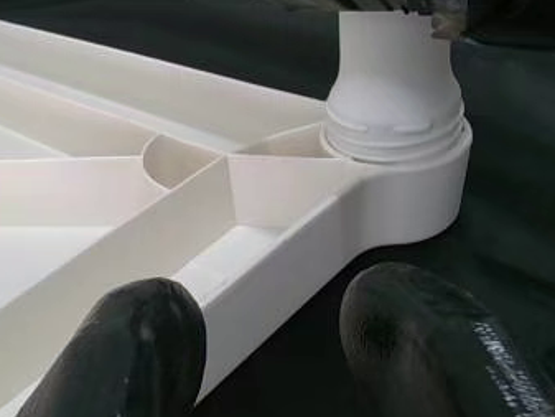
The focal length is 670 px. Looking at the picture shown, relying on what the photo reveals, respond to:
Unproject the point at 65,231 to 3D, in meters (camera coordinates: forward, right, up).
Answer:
(0.277, -0.091, -0.010)

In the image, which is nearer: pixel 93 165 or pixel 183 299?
pixel 183 299

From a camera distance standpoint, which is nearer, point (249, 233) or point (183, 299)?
point (183, 299)

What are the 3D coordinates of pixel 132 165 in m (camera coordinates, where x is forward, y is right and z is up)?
(0.263, -0.058, 0.017)

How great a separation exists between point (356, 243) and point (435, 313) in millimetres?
170

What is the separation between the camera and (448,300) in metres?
0.081

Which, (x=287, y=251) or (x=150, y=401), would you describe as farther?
(x=287, y=251)

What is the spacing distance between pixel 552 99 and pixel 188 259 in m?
0.216

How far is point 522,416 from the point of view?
0.063 metres

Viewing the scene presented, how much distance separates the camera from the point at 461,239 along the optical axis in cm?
26.6

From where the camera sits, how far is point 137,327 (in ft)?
0.246

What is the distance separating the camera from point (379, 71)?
0.764 ft

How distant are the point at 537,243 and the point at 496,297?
37 millimetres

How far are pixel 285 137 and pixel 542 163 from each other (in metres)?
0.121

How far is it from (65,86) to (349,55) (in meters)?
0.212

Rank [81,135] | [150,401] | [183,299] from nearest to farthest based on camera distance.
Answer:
[150,401] < [183,299] < [81,135]

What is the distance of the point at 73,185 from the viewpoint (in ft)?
0.891

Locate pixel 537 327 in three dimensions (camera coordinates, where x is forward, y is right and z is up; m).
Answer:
(0.230, 0.087, -0.040)

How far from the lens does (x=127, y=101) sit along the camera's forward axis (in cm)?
35.7

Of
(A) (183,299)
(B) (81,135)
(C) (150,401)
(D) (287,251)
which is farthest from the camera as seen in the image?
(B) (81,135)

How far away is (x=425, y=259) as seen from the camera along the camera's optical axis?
257mm

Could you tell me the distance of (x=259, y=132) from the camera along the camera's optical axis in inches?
12.01

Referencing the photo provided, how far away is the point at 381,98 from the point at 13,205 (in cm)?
16.0
